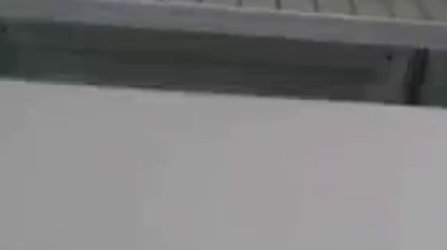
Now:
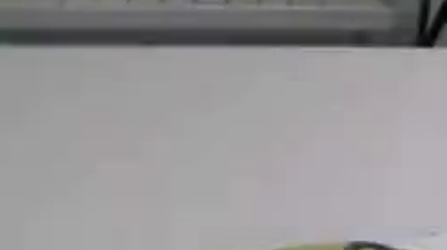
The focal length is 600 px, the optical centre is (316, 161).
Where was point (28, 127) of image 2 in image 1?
out of view
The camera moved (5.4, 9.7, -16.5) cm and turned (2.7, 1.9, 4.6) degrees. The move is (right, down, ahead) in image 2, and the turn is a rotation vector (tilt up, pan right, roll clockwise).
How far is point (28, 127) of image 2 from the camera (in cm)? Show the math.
Match in image 1: out of view, so can't triangulate
Depth ≈ 43.9 cm
